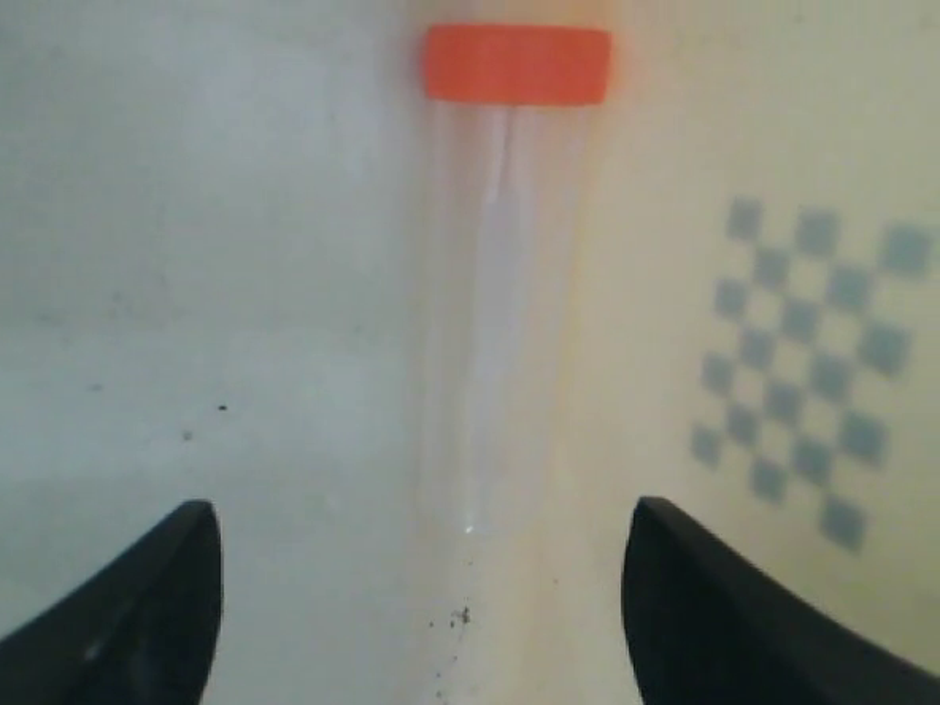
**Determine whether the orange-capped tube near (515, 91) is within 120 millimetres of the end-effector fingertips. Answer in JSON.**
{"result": true}

